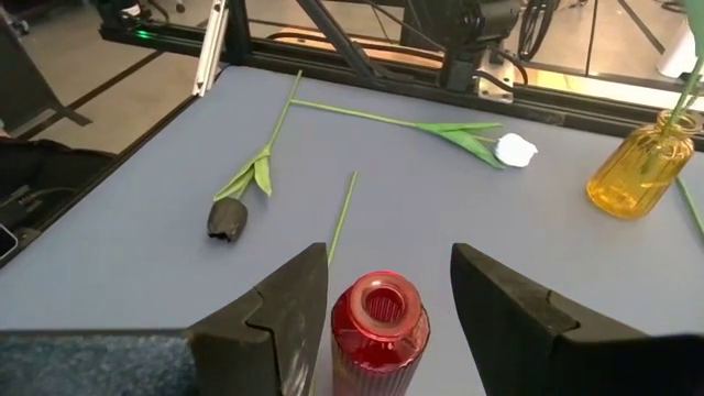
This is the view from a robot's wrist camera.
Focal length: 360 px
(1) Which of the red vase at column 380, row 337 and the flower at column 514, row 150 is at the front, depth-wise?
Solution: the red vase
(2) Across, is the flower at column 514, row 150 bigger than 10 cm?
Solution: no
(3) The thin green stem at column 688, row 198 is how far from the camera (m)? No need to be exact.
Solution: 0.41 m
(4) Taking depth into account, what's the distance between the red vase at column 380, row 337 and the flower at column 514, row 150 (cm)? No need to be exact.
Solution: 35 cm
